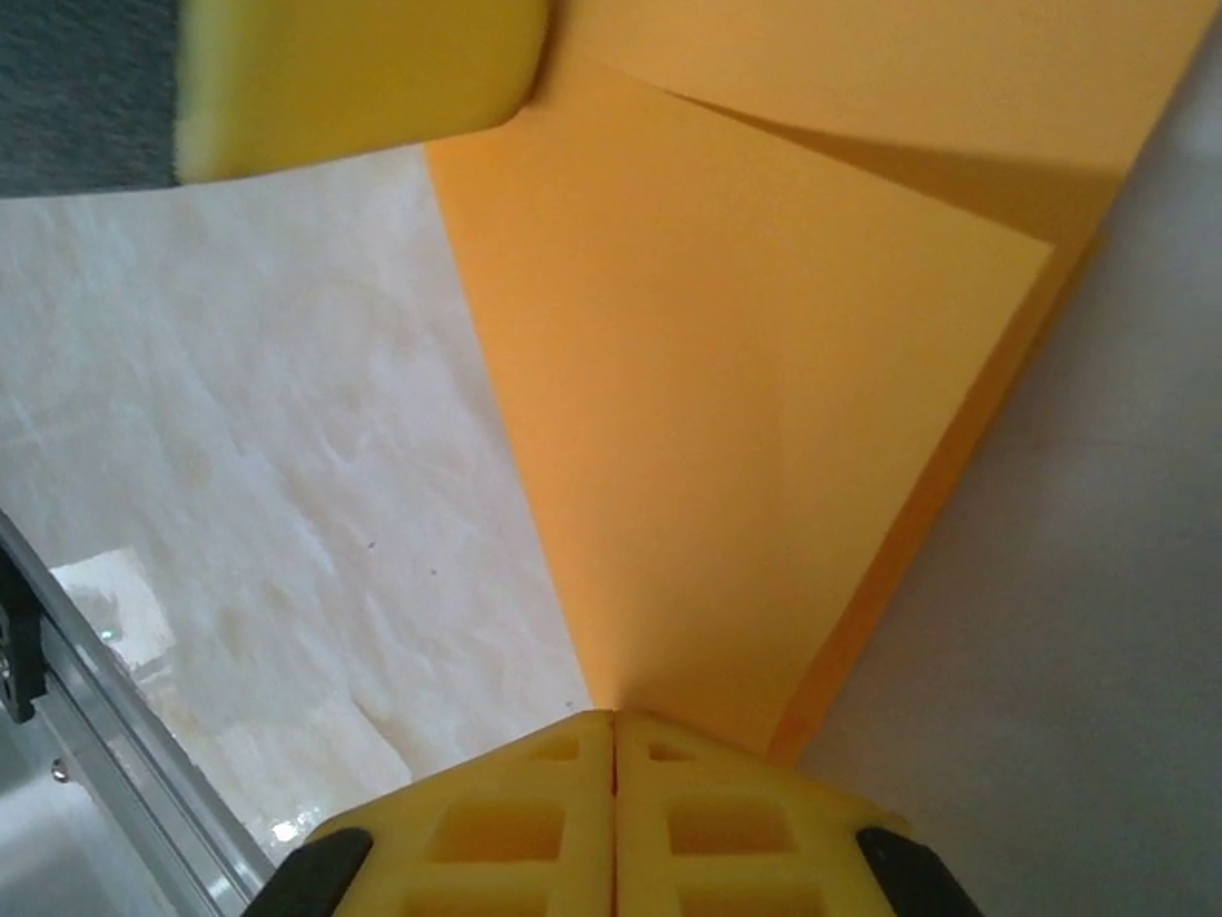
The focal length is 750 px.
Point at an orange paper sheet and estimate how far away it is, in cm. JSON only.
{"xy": [739, 333], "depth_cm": 7.9}
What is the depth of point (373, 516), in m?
0.13
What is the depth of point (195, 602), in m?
0.19
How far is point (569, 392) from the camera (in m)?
0.10
